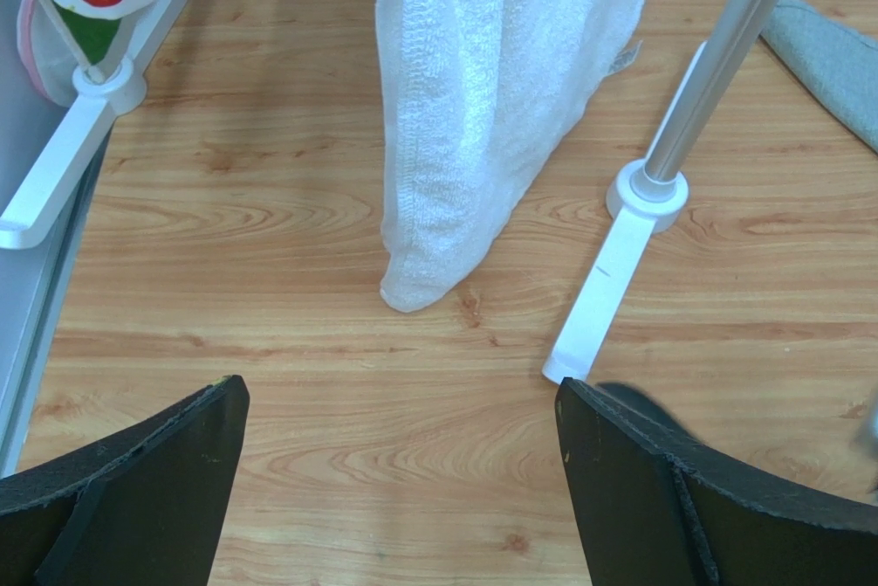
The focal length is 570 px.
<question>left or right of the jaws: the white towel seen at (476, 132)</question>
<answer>right</answer>
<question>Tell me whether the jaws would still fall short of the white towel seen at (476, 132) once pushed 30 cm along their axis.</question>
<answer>no</answer>
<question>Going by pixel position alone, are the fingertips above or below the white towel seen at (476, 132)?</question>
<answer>below</answer>
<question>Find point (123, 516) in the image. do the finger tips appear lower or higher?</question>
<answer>higher</answer>
